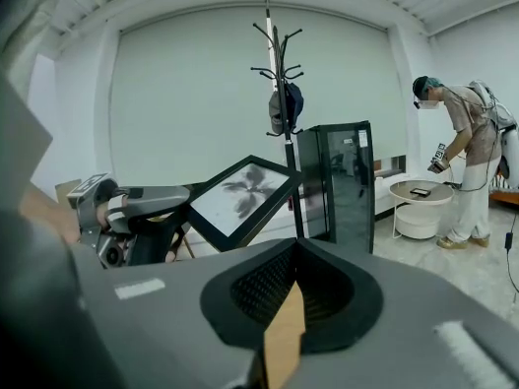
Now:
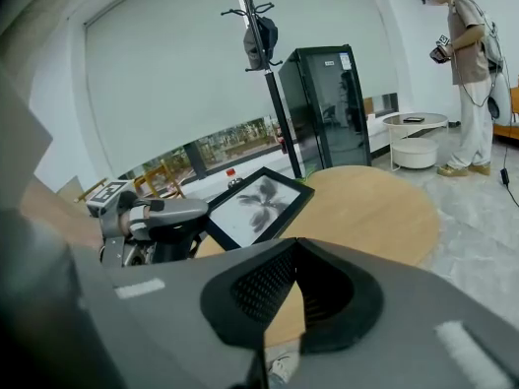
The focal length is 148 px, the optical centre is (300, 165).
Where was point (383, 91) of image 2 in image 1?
[393, 153]
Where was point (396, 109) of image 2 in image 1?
[403, 170]
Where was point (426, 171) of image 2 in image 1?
[427, 242]
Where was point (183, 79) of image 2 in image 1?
[205, 119]
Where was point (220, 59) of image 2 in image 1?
[243, 108]
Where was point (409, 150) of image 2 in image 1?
[412, 221]
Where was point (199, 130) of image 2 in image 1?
[212, 172]
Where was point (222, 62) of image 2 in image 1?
[244, 111]
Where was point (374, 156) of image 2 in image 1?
[378, 218]
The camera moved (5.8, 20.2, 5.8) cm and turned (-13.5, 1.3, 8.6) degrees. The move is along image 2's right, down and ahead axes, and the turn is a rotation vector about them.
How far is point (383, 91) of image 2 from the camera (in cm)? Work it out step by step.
Same point in image 1: (393, 153)
Lens distortion: too large to triangulate
Depth by eye ≈ 159.2 cm
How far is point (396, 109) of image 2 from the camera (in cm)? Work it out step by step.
Same point in image 1: (403, 170)
Lens distortion: too large to triangulate
Depth by eye ≈ 182.0 cm
